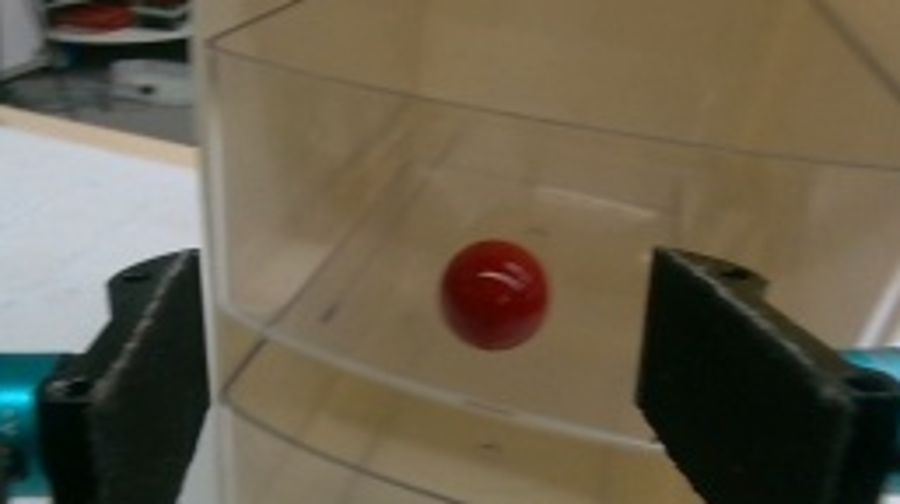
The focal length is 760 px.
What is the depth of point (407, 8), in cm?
24.9
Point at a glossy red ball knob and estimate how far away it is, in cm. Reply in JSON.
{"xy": [492, 285], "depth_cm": 11.5}
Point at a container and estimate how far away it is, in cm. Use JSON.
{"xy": [551, 92], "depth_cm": 26.3}
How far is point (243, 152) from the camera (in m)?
0.158
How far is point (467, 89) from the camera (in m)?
0.273
